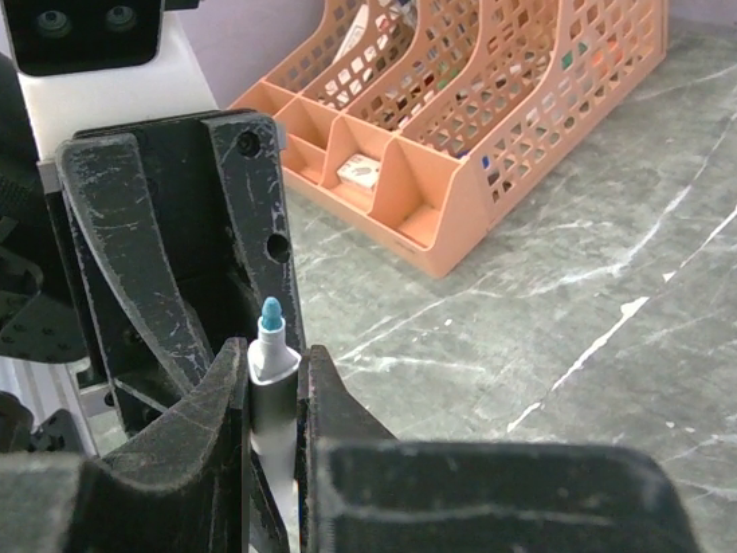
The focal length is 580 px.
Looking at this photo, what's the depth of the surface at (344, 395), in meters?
approx. 0.105 m

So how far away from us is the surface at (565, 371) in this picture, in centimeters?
approx. 43.6 cm

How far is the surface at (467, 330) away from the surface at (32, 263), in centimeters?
approx. 33.4 cm

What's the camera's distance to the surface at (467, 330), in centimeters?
approx. 48.5 cm

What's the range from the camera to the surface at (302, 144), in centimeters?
approx. 63.2 cm

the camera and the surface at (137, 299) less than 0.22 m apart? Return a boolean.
true

